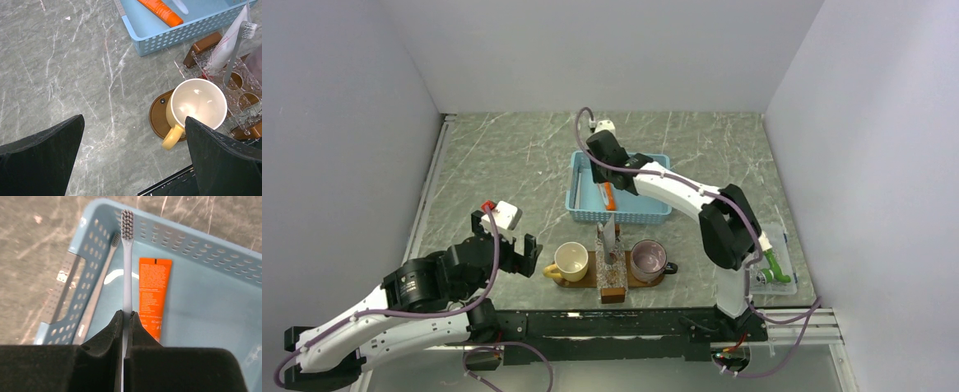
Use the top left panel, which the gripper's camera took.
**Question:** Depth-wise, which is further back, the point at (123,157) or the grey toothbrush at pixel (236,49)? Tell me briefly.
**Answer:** The point at (123,157) is the farther one.

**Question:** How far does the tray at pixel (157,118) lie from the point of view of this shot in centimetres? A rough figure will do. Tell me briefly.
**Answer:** That's 35 cm.

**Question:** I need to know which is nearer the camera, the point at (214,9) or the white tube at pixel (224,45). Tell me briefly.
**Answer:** Closer: the white tube at pixel (224,45)

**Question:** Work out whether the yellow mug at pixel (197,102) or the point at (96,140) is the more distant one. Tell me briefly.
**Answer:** I think the point at (96,140).

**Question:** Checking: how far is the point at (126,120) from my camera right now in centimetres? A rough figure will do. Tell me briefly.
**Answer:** Looks like 37 cm.

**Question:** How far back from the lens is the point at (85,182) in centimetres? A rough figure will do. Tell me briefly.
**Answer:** That's 35 cm.

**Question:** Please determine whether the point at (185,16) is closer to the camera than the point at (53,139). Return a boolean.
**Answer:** False

